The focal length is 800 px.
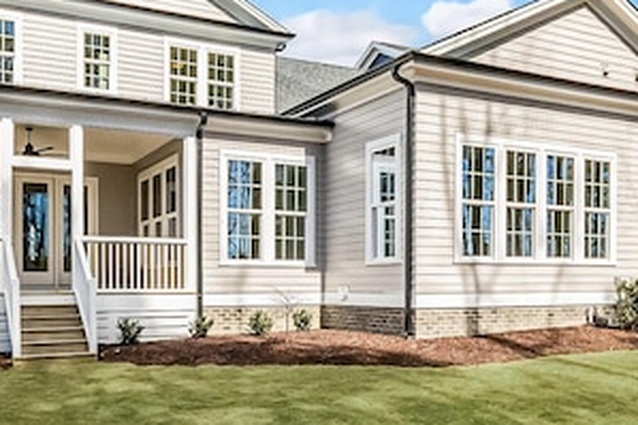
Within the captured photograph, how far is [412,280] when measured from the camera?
13.4m

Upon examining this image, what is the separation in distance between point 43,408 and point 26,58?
8935mm

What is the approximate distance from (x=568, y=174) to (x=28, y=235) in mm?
10916

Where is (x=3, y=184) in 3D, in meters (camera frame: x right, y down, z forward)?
(-5.02, -0.45, 12.44)

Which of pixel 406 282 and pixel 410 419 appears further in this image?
pixel 406 282

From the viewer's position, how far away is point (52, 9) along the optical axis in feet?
50.8

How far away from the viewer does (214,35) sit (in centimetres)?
1714

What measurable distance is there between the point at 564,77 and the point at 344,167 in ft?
14.8

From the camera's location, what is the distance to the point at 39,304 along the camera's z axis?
13.1 metres

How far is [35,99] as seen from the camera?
12.5 meters

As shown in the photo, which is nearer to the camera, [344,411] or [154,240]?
[344,411]

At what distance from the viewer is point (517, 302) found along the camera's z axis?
575 inches

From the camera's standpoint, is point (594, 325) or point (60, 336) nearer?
point (60, 336)

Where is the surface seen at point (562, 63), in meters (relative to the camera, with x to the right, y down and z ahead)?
(4.64, -2.88, 15.21)

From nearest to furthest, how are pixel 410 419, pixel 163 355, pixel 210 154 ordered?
pixel 410 419
pixel 163 355
pixel 210 154

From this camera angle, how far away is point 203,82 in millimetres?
17036

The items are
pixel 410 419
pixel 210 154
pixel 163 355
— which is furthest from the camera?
pixel 210 154

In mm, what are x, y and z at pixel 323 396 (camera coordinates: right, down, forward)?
(35, 2041, 9271)

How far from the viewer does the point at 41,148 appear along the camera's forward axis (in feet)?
53.2

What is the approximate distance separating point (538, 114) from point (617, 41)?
2757 millimetres

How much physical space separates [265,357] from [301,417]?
377 centimetres

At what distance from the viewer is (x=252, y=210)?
1517 centimetres

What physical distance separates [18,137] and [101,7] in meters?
3.14
